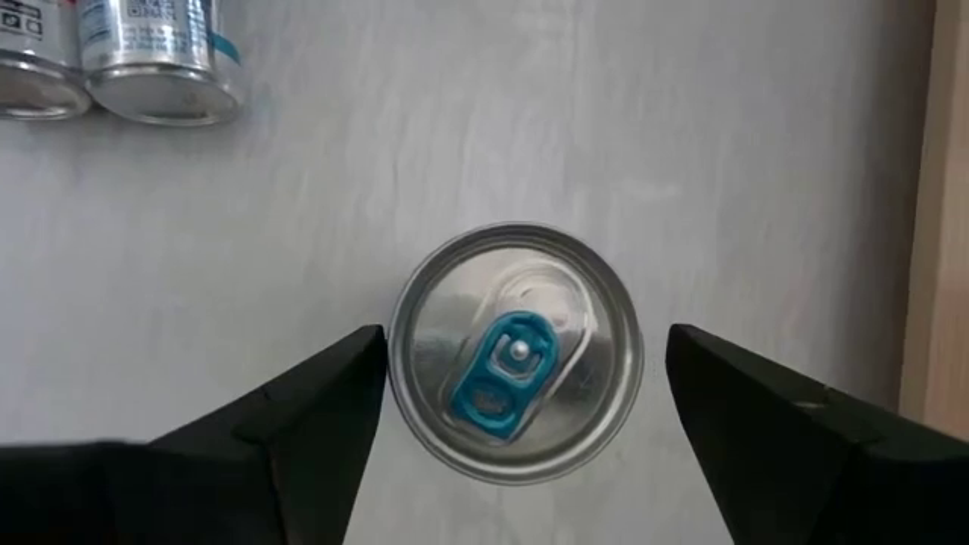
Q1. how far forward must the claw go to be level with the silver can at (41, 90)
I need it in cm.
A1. That'd be 9.1 centimeters.

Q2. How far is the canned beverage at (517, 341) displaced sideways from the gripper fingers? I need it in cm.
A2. It comes to 0.4 centimeters left.

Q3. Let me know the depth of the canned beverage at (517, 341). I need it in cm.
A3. Depth: 9.7 centimeters.

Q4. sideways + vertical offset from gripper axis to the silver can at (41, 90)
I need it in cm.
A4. It's 16.9 centimeters left and 5.6 centimeters up.

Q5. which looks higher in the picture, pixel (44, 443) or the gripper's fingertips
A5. The gripper's fingertips are higher in the picture.

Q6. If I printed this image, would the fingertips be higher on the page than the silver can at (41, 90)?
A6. No.

